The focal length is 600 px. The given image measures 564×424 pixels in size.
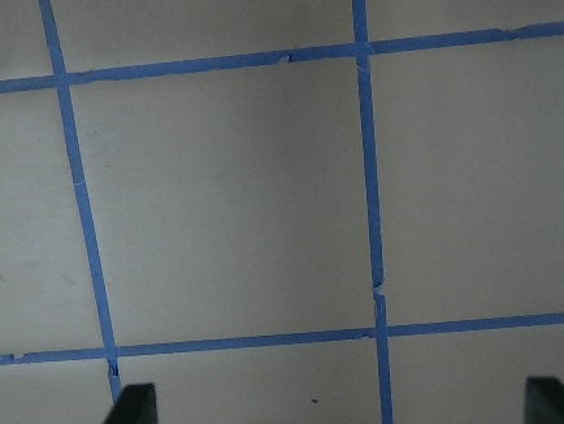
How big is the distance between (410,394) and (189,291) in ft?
0.699

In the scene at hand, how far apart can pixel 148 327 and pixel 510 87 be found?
358 mm

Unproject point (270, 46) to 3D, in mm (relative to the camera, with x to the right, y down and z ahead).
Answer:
(-9, -127, 458)

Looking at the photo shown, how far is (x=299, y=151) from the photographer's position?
481 millimetres

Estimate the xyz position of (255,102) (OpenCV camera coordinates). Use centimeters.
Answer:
(-2.1, -8.6, 47.1)

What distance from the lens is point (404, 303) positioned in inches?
20.26

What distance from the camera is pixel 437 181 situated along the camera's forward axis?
0.482m

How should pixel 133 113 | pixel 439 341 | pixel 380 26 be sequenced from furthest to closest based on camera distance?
1. pixel 439 341
2. pixel 133 113
3. pixel 380 26

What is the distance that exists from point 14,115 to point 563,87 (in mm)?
431

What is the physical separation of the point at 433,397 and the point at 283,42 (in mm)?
331

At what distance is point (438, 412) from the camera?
0.543 meters

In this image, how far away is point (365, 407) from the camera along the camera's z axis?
1.790ft

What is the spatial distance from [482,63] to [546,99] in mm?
57

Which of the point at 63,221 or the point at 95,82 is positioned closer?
the point at 95,82

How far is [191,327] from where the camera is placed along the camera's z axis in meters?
0.532

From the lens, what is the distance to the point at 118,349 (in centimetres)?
54.3

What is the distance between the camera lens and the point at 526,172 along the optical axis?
1.558ft

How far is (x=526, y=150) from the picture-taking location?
1.542ft

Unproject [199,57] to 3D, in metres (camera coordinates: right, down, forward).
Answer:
(-0.064, -0.119, 0.464)

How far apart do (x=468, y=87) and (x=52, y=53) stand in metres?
0.324

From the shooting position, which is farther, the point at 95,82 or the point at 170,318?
the point at 170,318

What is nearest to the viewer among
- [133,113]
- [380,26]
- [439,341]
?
[380,26]
